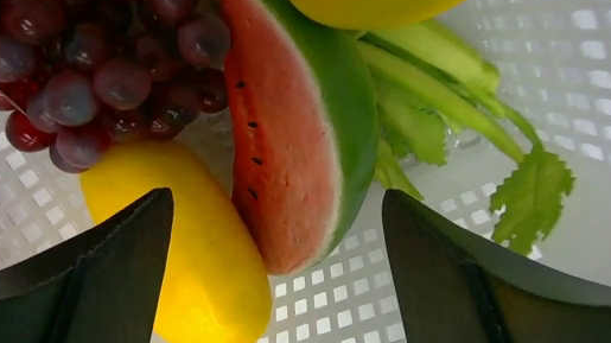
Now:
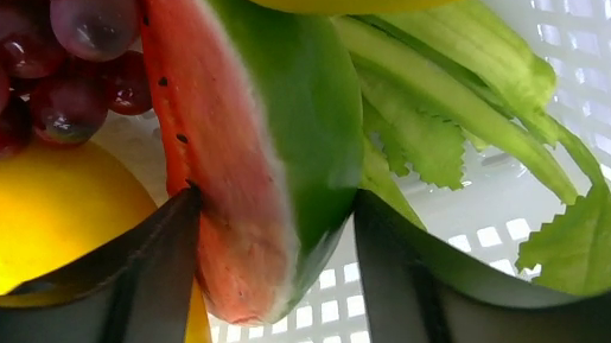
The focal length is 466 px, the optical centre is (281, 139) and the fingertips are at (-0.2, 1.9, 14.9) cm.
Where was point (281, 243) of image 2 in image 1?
[329, 182]
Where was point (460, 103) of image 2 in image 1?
[440, 97]
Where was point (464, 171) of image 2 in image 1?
[446, 151]
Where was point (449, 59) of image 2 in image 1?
[429, 65]
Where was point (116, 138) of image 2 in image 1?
[189, 139]
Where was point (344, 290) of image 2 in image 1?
[366, 247]
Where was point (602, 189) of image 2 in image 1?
[538, 145]
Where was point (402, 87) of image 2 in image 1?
[398, 87]
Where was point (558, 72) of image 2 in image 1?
[501, 71]
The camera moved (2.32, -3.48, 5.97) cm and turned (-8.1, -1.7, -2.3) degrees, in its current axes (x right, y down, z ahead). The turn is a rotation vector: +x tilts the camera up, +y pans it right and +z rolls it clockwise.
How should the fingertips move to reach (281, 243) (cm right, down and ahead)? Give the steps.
In image 1: (329, 182)
Lens distortion: small
Corrected for the turn = (329, 182) rotated by (8.1, 1.7, 2.3) degrees = (342, 118)
Shift in y = 118 - 243 = -125 px
Pixels from centre = 118 - 139 = -21 px
Depth = (focal length * move down - pixels from centre * move ahead) / shift = (466 * (-3.48) - (-21) * 5.97) / (-125) = (-1621.68 - (-125.37)) / (-125) = -1496.31 / (-125) = 12.0 cm
Right of the camera = (x - centre x) * depth / focal length = (281 - 281) * 12.0 / 466 = 0.0 cm
Down from the camera = (y - centre y) * depth / focal length = (243 - 139) * 12.0 / 466 = 2.7 cm
From the fingertips = (right, down, depth) - fingertips = (0.0, 2.7, 12.0) - (-0.2, 1.9, 14.9) = (0.2, 0.8, -2.9) cm
Would closing now pinch that exact spot? maybe
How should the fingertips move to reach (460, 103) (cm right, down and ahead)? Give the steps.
In image 1: (440, 97)
Lens distortion: small
Corrected for the turn = (440, 97) rotated by (8.1, 1.7, 2.3) degrees = (462, 35)
Shift in y = 35 - 103 = -68 px
Pixels from centre = 35 - 139 = -104 px
Depth = (focal length * move down - pixels from centre * move ahead) / shift = (466 * (-3.48) - (-104) * 5.97) / (-68) = (-1621.68 - (-620.88)) / (-68) = -1000.8 / (-68) = 14.7 cm
Right of the camera = (x - centre x) * depth / focal length = (460 - 281) * 14.7 / 466 = 5.6 cm
Down from the camera = (y - centre y) * depth / focal length = (103 - 139) * 14.7 / 466 = -1.1 cm
From the fingertips = (right, down, depth) - fingertips = (5.6, -1.1, 14.7) - (-0.2, 1.9, 14.9) = (5.8, -3.0, -0.2) cm
Would closing now pinch that exact spot? no
